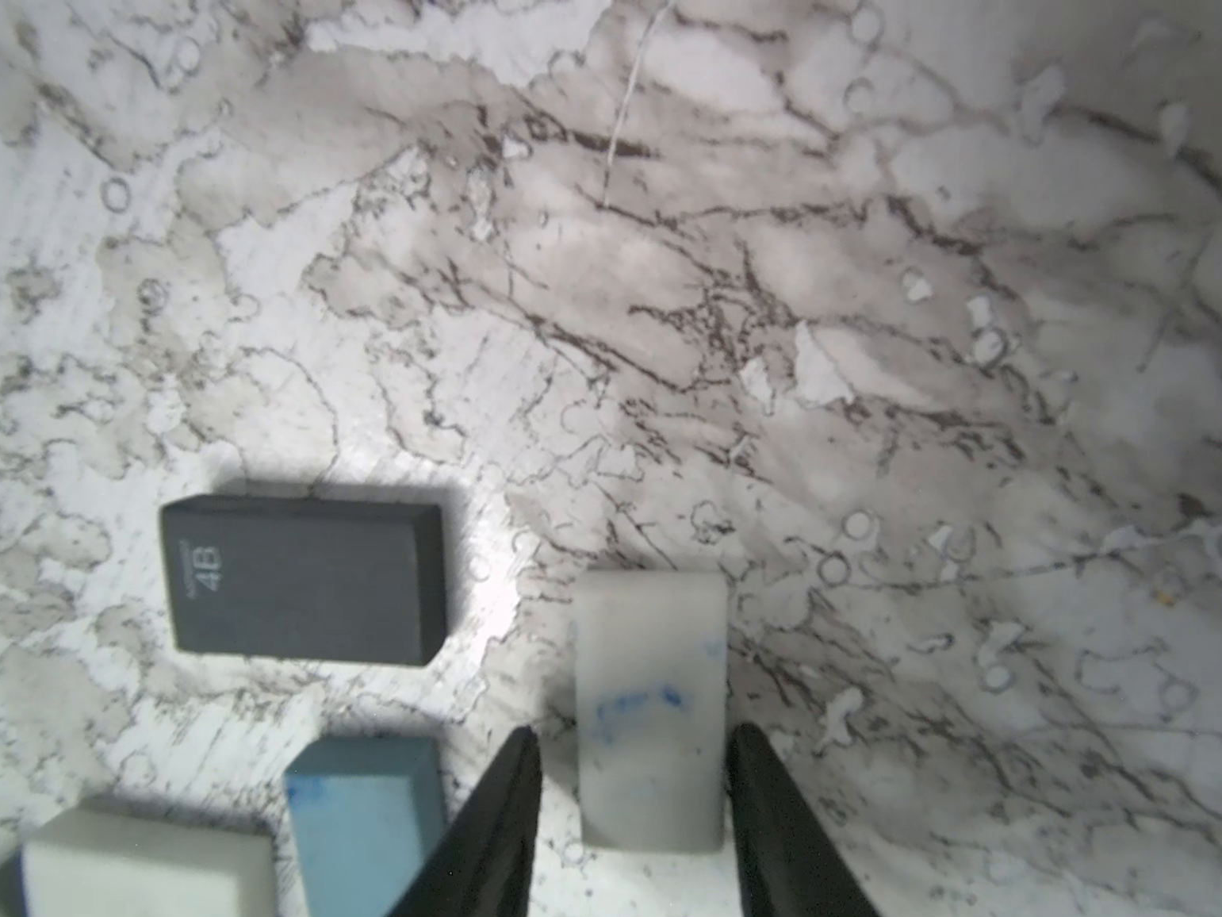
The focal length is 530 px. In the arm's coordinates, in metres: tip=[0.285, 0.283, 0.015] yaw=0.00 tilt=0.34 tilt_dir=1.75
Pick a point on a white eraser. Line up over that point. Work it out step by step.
White eraser: pixel (649, 643)
Where the gripper would land: (640, 765)
Offset right in the image ~ 0.001 m
Offset up in the image ~ 0.024 m
Image right, in the arm's axes = (cos(yaw), sin(yaw)) = (cos(0.00), sin(0.00)) = (1.000, 0.000)
Image up, in the arm's axes = (-sin(yaw), cos(yaw)) = (0.000, 1.000)
Move = offset right * image right + offset up * image up = 0.001 * (1.000, 0.000) + 0.024 * (0.000, 1.000) = (0.001, 0.024) m
Target = tip + move = (0.285, 0.283) + (0.001, 0.024) = (0.286, 0.307) m
Length of the move = sqrt(0.001**2 + 0.024**2) = 0.024 m
Lined up before moving (within 0.02 m)? 0.024 >= 0.02, so no
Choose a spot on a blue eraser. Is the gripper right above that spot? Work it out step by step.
Blue eraser: pixel (363, 815)
Where the gripper would land: (640, 765)
Offset right in the image ~ -0.050 m
Offset up in the image ~ -0.010 m
Image right, in the arm's axes = (cos(yaw), sin(yaw)) = (cos(0.00), sin(0.00)) = (1.000, 0.000)
Image up, in the arm's axes = (-sin(yaw), cos(yaw)) = (0.000, 1.000)
Move = offset right * image right + offset up * image up = -0.050 * (1.000, 0.000) + (-0.010) * (0.000, 1.000) = (-0.050, -0.010) m
Target = tip + move = (0.285, 0.283) + (-0.050, -0.010) = (0.235, 0.273) m
Length of the move = sqrt((-0.050)**2 + (-0.010)**2) = 0.051 m
Lined up (within 0.02 m)? 0.051 >= 0.02, so no
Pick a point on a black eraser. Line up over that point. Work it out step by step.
Black eraser: pixel (303, 580)
Where the gripper would land: (640, 765)
Offset right in the image ~ -0.057 m
Offset up in the image ~ 0.032 m
Image right, in the arm's axes = (cos(yaw), sin(yaw)) = (cos(0.00), sin(0.00)) = (1.000, 0.000)
Image up, in the arm's axes = (-sin(yaw), cos(yaw)) = (0.000, 1.000)
Move = offset right * image right + offset up * image up = -0.057 * (1.000, 0.000) + 0.032 * (0.000, 1.000) = (-0.057, 0.032) m
Target = tip + move = (0.285, 0.283) + (-0.057, 0.032) = (0.228, 0.315) m
Length of the move = sqrt((-0.057)**2 + 0.032**2) = 0.065 m
Lined up before moving (within 0.02 m)? 0.065 >= 0.02, so no
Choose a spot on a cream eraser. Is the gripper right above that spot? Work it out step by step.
Cream eraser: pixel (141, 883)
Where the gripper would land: (640, 765)
Offset right in the image ~ -0.096 m
Offset up in the image ~ -0.027 m
Image right, in the arm's axes = (cos(yaw), sin(yaw)) = (cos(0.00), sin(0.00)) = (1.000, 0.000)
Image up, in the arm's axes = (-sin(yaw), cos(yaw)) = (0.000, 1.000)
Move = offset right * image right + offset up * image up = -0.096 * (1.000, 0.000) + (-0.027) * (0.000, 1.000) = (-0.096, -0.027) m
Target = tip + move = (0.285, 0.283) + (-0.096, -0.027) = (0.189, 0.256) m
Length of the move = sqrt((-0.096)**2 + (-0.027)**2) = 0.100 m
Lined up (within 0.02 m)? 0.100 >= 0.02, so no
